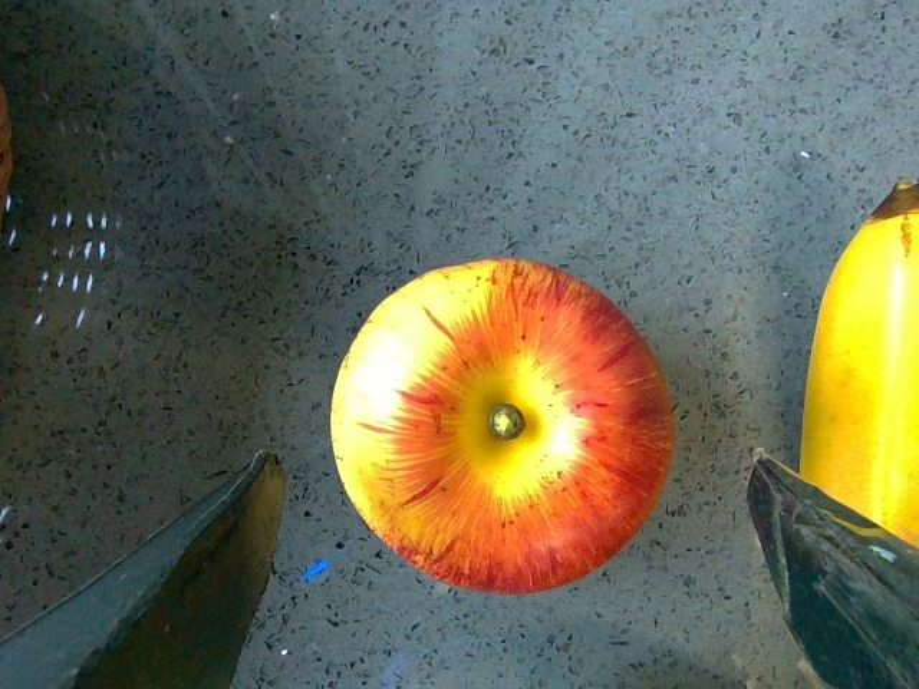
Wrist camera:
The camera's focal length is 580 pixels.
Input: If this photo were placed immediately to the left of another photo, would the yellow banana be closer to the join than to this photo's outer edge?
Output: yes
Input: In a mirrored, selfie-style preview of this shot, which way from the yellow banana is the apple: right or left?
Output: right
